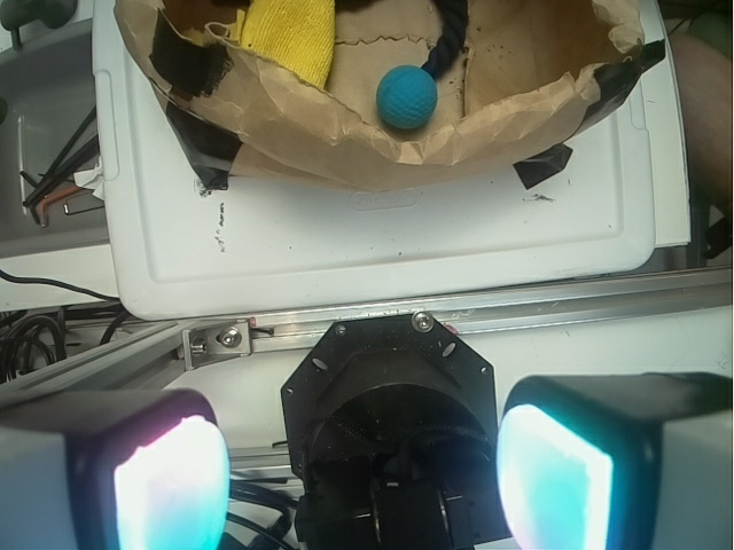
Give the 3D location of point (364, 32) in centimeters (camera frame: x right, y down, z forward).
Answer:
(1.1, -17.5, 25.9)

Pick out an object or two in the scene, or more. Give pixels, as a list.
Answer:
- white tray (379,246)

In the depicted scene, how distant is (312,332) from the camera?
0.28 meters

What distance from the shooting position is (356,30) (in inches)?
10.20

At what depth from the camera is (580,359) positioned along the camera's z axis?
27.1 centimetres

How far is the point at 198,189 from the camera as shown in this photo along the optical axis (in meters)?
0.27

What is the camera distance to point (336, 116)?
0.495 feet

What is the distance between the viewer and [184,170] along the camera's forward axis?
26.8 centimetres

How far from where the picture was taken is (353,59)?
261 millimetres

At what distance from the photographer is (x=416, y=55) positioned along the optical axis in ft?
0.85
